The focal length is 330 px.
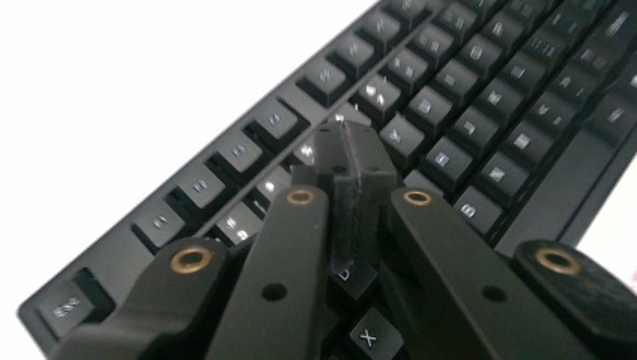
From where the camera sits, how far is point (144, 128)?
152 mm

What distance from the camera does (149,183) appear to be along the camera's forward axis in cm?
14.1

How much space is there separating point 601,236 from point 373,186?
11.5 cm

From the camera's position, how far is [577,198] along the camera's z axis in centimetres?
12.0

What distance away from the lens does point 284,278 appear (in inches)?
2.20

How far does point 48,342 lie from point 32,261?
0.044 metres

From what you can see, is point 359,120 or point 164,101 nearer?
point 359,120

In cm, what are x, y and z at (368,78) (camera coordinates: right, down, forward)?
(2.1, -4.3, 13.9)

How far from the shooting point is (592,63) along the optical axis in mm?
139

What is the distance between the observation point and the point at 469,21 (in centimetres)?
14.6

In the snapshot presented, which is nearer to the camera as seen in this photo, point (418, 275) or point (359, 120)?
point (418, 275)

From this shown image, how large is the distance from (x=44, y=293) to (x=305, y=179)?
0.094 metres

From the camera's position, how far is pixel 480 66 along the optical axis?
0.452 ft

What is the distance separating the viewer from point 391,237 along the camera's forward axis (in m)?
0.082

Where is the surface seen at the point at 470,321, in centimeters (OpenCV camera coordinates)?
(2.2, 2.1, 4.8)

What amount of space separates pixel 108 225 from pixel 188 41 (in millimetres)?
102

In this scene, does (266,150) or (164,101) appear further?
(164,101)
